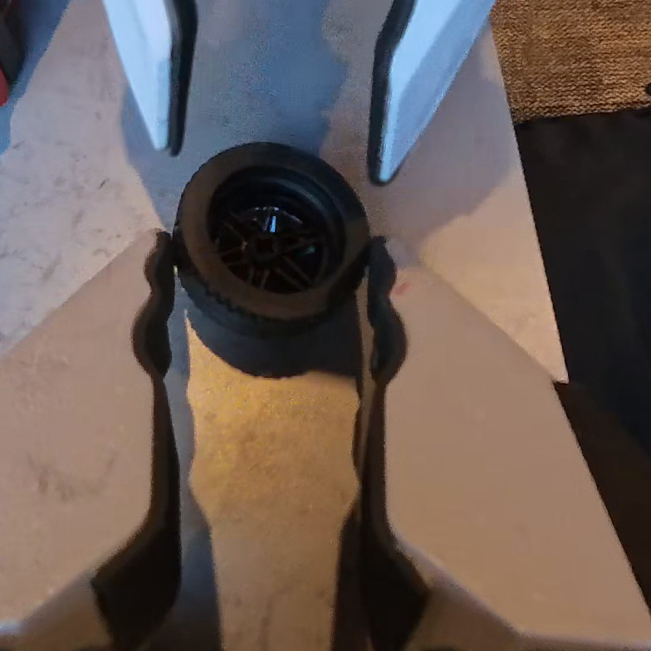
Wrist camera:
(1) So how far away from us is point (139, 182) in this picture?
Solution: Approx. 16.7cm.
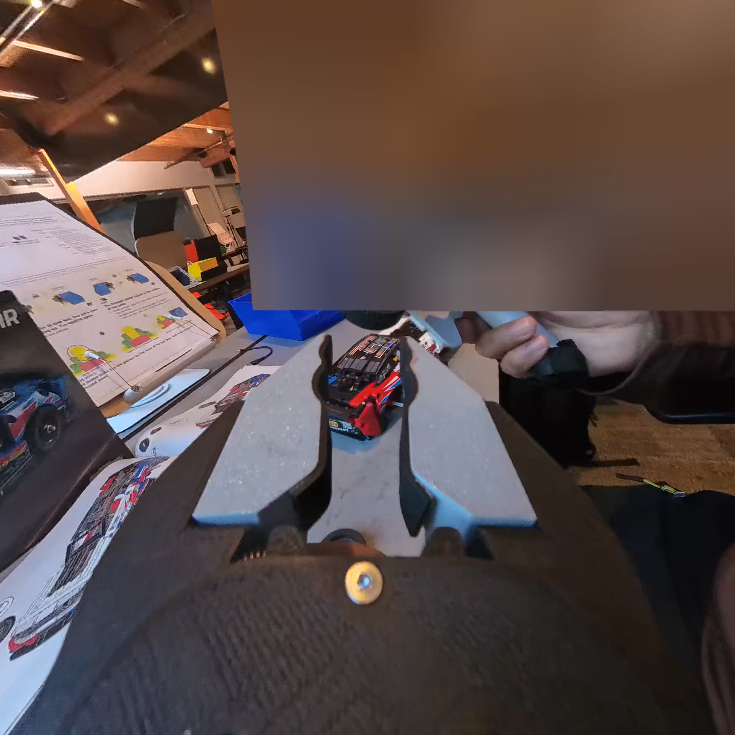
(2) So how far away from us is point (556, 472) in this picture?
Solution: Approx. 7.2cm.
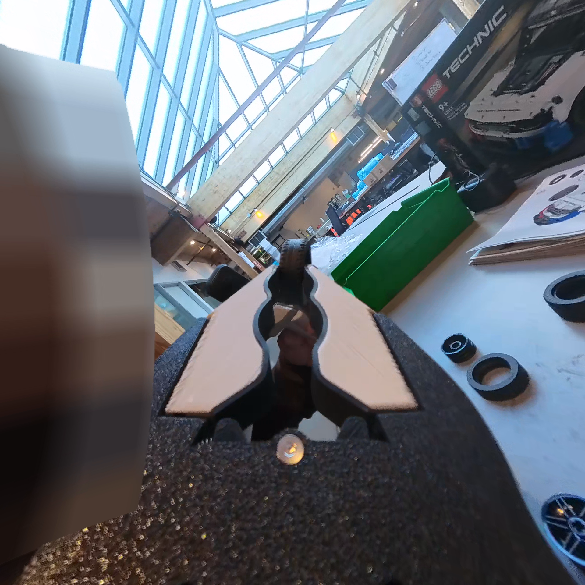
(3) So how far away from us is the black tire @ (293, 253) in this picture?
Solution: Approx. 13.7cm.
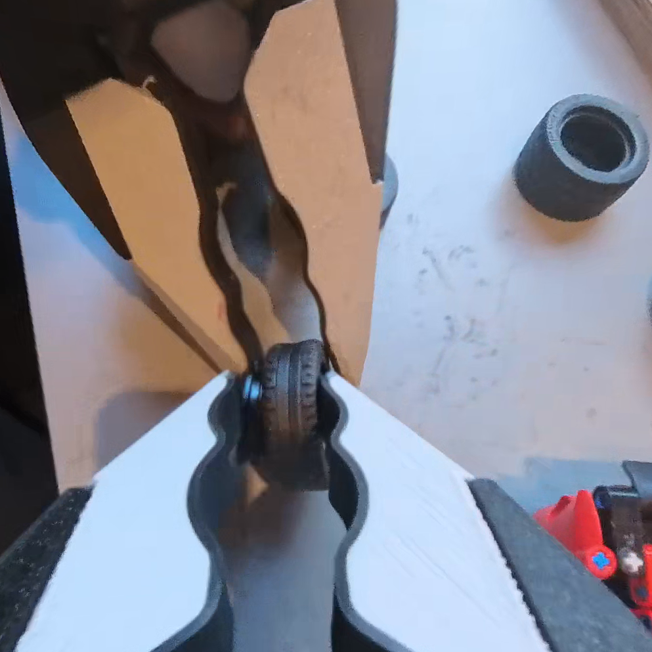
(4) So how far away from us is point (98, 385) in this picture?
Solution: Approx. 17.5cm.
